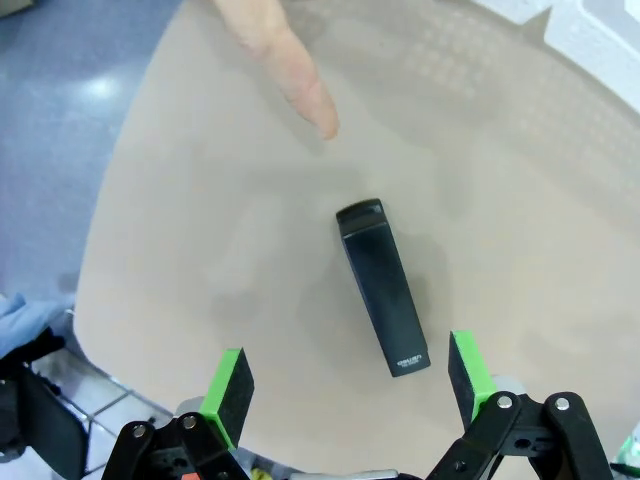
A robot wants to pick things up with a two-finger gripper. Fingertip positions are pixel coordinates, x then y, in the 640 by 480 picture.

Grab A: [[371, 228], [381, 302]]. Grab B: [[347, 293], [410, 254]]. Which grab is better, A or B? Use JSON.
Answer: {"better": "B", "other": "too_narrow"}

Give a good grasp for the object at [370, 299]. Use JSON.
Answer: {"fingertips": [[350, 307], [422, 282]]}

